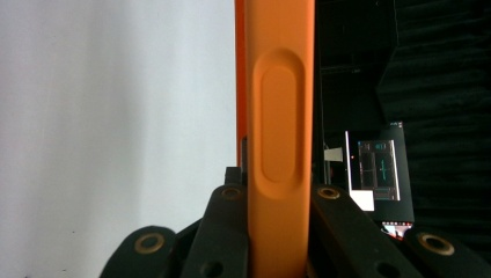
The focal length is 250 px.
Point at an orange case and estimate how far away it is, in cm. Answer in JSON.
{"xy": [278, 20], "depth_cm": 4.4}
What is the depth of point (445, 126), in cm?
196.0
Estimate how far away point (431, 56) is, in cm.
203.3
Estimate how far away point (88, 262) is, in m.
0.14
